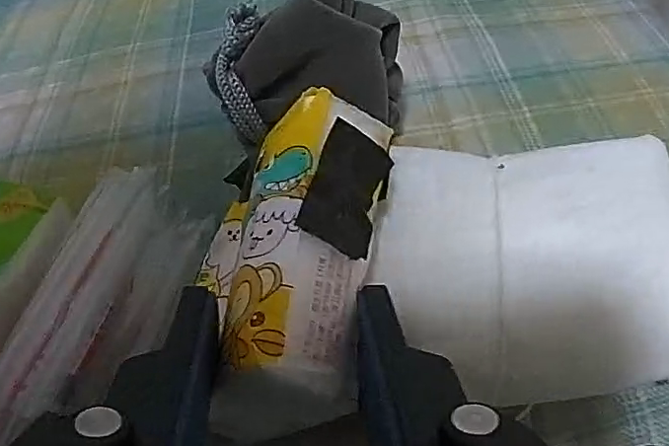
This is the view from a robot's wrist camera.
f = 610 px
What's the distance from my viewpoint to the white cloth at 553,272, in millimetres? The white cloth at 553,272 sits about 121 millimetres away.
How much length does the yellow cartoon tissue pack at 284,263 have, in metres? Maybe 0.080 metres.
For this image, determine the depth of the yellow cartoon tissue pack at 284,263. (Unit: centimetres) Around 11.2 centimetres.
